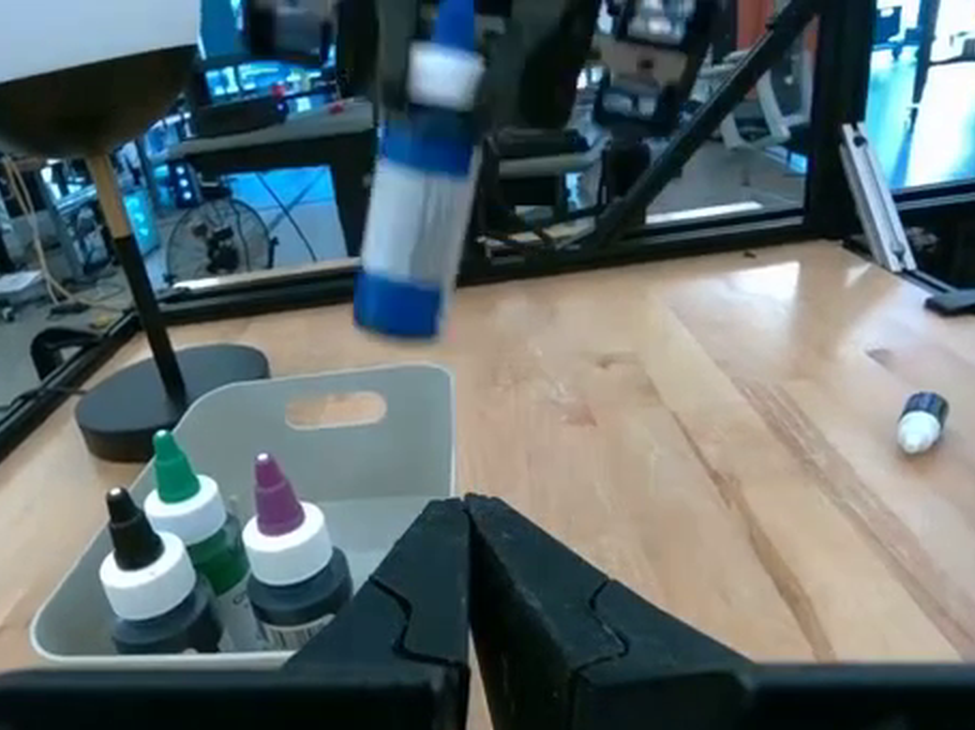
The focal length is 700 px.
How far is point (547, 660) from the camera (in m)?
0.065
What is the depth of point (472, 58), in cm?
21.5
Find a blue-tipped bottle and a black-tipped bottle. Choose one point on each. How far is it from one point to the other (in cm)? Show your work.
Blue-tipped bottle: at (427, 150), depth ≈ 22.0 cm
Black-tipped bottle: at (157, 591), depth ≈ 21.7 cm
Gap across the image ≈ 16.3 cm
Depth gap = 22.0 - 21.7 = 0.3 cm
Distance = sqrt(gap across the image^2 + depth gap^2) = sqrt(16.3^2 + 0.3^2) = 16.3 cm
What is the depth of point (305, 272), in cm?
80.6
